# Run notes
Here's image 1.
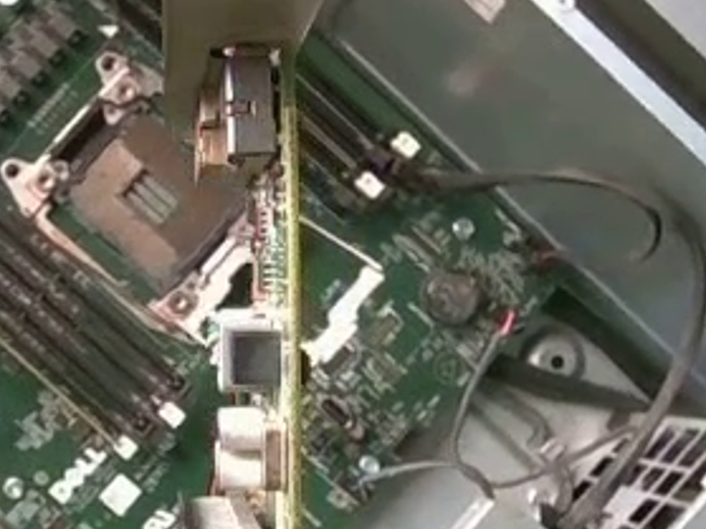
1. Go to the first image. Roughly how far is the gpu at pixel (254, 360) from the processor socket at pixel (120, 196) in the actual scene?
roughly 25.0 centimetres
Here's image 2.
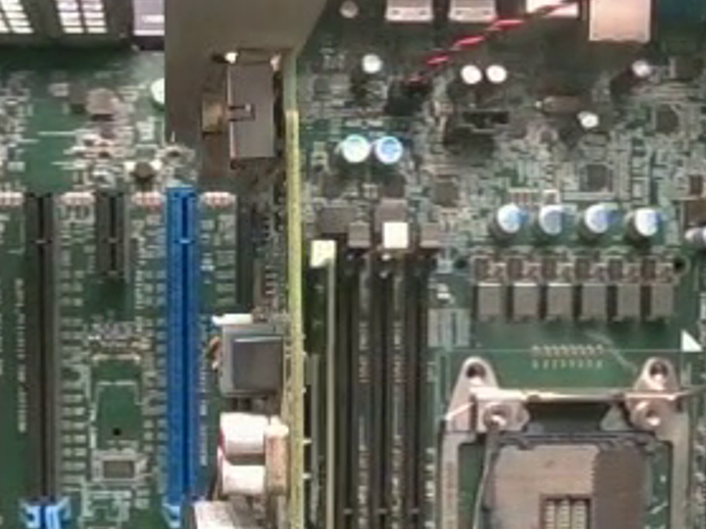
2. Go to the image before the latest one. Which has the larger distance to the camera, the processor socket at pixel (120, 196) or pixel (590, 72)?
The processor socket at pixel (120, 196) is further.
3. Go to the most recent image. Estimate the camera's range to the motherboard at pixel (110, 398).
Estimated at 28.3 centimetres.
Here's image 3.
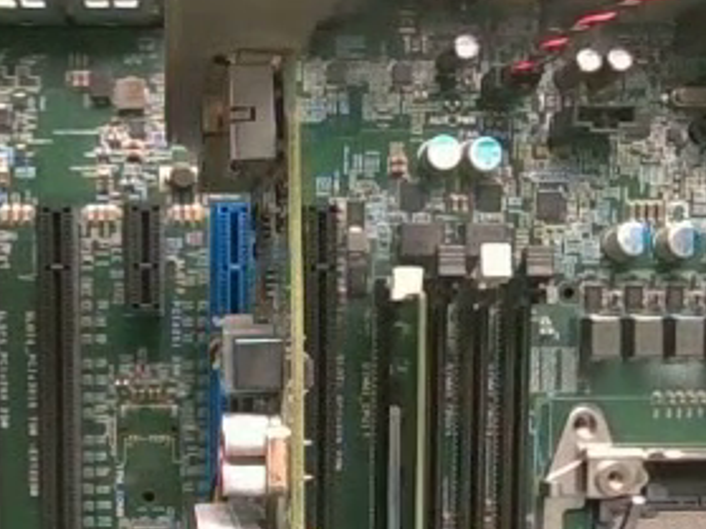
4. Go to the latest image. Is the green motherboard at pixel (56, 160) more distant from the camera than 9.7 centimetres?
yes
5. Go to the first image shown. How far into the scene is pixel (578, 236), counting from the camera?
39.1 centimetres or so.
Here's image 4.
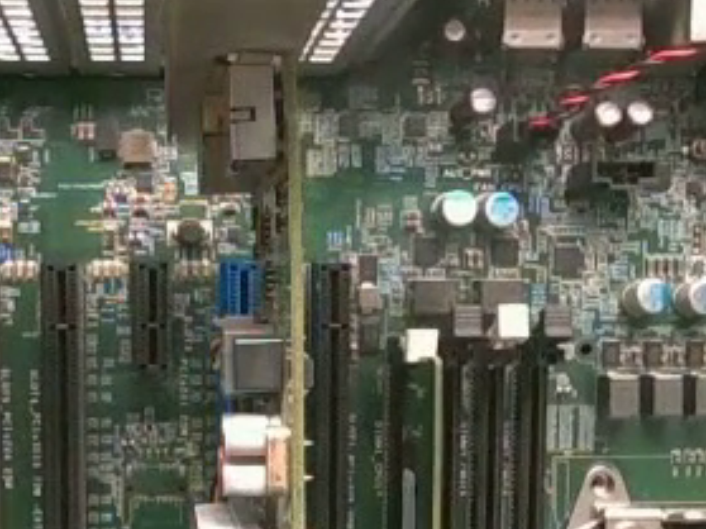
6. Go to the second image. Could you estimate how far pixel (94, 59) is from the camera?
29.1 centimetres from the camera.
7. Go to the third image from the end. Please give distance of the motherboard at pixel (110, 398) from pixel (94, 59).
Estimated: 9.9 centimetres.
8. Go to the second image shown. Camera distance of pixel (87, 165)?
28.8 centimetres or so.
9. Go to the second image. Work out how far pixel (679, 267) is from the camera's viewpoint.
It's 32.0 centimetres away.
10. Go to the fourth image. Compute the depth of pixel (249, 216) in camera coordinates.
Roughly 23.3 centimetres.
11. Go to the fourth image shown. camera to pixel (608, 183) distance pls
I'd say 23.7 centimetres.
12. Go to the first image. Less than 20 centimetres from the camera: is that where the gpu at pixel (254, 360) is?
yes
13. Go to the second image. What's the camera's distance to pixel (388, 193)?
Pixel (388, 193) sits about 30.4 centimetres away.
